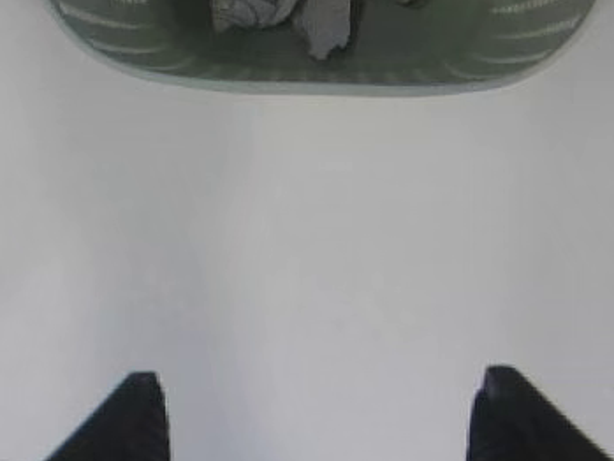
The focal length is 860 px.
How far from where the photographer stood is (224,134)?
1.019 feet

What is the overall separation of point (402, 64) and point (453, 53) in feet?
0.060

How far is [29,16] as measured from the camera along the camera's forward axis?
1.014 ft

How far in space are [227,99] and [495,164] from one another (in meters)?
0.099

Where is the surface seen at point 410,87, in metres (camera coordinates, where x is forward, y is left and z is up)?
(0.215, -0.026, 0.036)

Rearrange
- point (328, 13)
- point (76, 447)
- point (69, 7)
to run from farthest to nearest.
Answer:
point (328, 13)
point (69, 7)
point (76, 447)

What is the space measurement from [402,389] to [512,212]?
7.6 cm

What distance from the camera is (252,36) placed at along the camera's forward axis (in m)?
0.306

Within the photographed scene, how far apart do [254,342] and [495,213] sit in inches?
3.90

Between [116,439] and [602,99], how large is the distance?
256 mm

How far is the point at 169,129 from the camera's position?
1.019 ft

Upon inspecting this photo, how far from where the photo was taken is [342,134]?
310 millimetres

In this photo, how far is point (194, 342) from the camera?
31.5cm

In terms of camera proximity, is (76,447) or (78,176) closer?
(76,447)

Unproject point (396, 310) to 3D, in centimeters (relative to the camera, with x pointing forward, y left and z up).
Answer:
(31.4, -3.3, -2.9)

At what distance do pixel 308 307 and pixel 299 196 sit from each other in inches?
1.59

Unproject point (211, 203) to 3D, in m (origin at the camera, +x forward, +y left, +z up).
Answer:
(0.312, 0.034, 0.010)

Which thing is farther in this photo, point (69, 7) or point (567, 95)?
point (567, 95)

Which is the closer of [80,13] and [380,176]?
[80,13]

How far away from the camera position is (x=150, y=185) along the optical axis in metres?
0.312

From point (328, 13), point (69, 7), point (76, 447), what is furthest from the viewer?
point (328, 13)

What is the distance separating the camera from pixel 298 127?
310 mm

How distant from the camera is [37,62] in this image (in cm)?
31.0
